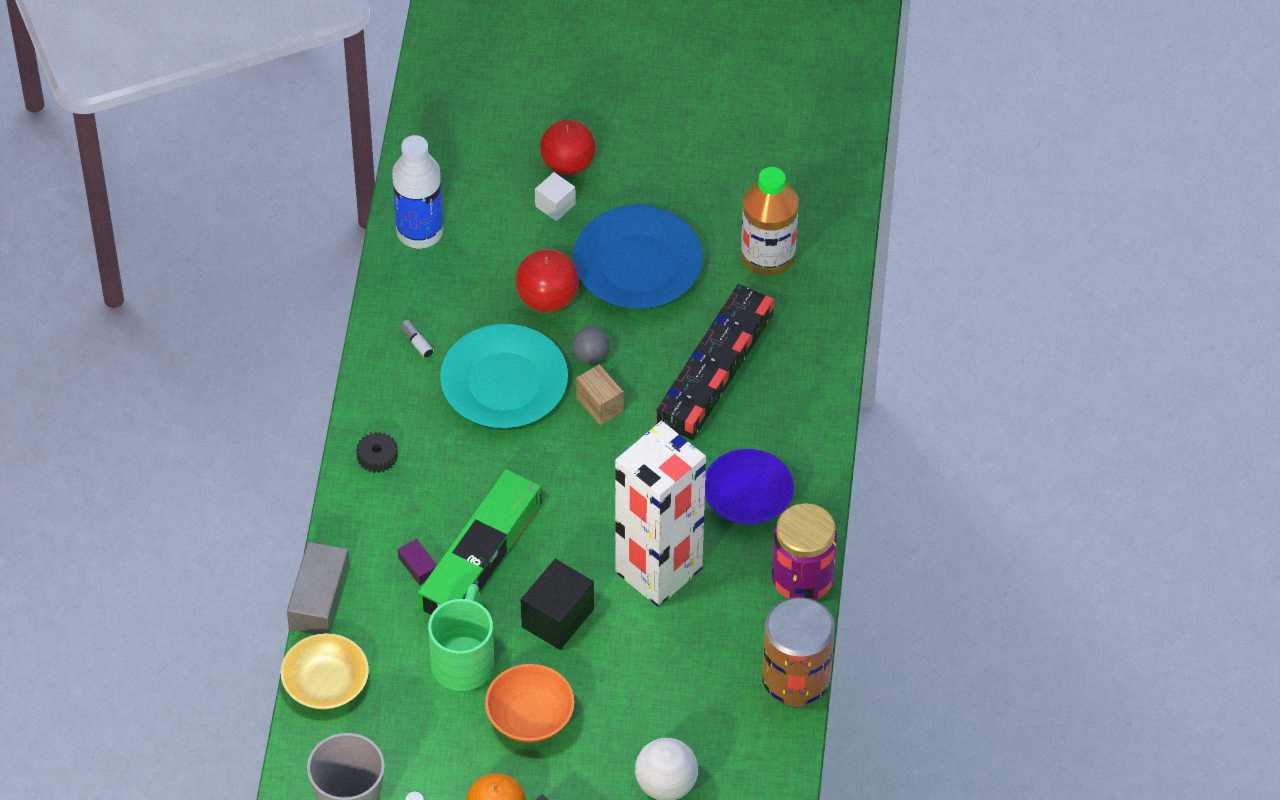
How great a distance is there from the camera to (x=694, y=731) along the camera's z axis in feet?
14.70

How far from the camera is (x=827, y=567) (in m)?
4.53

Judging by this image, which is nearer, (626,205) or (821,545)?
(821,545)

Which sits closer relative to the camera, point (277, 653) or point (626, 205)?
point (626, 205)

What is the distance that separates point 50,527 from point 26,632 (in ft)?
0.55

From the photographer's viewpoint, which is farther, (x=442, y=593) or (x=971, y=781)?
(x=971, y=781)

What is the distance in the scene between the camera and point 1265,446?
5.77m

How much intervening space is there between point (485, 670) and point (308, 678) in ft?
0.63

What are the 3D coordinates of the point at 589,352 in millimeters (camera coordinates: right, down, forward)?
(-57, -54, 4726)

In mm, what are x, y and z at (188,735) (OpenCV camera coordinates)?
(-593, 440, 5491)

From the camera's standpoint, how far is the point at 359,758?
4.38 metres

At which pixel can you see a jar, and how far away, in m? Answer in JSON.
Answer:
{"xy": [804, 552], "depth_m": 4.493}

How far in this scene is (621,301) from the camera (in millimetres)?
4790

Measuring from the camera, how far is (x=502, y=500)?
460.7 centimetres

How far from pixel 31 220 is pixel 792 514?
183.1 centimetres

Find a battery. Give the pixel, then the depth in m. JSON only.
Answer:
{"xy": [416, 338], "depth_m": 4.760}

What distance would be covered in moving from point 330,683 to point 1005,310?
1685mm

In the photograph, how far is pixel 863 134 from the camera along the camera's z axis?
4952 millimetres

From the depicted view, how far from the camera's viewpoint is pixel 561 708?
448.2cm
